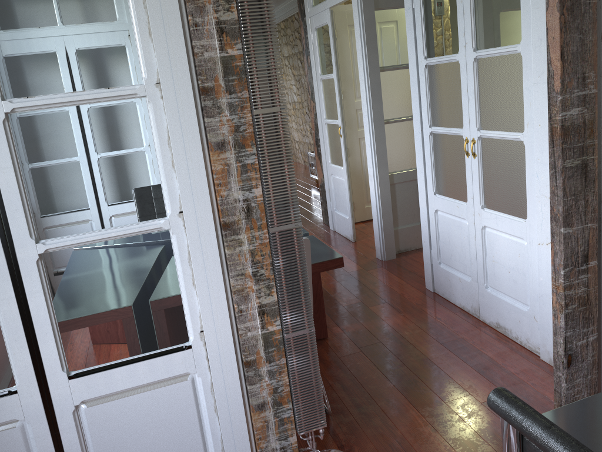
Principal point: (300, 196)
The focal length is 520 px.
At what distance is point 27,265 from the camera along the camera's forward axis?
1594 millimetres

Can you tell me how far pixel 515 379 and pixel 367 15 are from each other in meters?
2.80

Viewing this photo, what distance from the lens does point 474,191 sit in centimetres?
305

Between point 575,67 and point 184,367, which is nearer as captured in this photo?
point 184,367

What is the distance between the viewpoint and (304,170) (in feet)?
31.5

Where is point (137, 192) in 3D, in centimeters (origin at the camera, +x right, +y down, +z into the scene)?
(-53, -2, 167)

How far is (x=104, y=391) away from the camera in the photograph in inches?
68.1

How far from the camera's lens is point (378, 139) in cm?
426

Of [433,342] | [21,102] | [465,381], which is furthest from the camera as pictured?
[433,342]

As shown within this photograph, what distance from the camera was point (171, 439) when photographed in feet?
6.04

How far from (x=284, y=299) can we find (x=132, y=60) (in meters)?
0.93

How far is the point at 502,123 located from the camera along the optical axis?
273 centimetres

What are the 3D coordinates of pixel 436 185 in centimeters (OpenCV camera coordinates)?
(90, -8, 346)

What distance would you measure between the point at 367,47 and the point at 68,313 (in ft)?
10.3

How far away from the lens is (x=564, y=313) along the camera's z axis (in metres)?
2.15

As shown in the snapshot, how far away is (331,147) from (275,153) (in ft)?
11.6

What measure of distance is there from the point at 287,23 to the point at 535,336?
8.22 metres

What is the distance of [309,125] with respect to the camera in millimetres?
9619

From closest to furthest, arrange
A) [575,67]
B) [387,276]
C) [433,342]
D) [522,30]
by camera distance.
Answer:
[575,67], [522,30], [433,342], [387,276]

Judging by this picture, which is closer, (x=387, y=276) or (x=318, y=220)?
(x=387, y=276)

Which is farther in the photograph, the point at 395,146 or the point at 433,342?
the point at 395,146

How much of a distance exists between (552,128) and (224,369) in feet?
5.05

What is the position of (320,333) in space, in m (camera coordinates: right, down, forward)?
(0.12, 0.85, 3.23)
